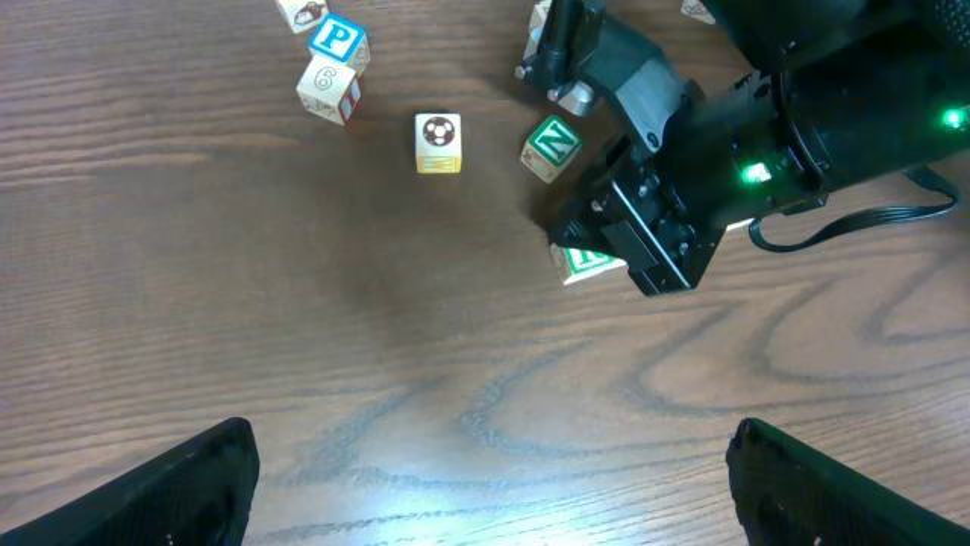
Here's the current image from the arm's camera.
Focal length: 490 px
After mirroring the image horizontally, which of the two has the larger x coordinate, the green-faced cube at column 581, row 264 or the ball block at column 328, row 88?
The ball block
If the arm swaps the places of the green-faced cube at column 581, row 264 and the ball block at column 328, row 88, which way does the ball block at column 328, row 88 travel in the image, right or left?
Right
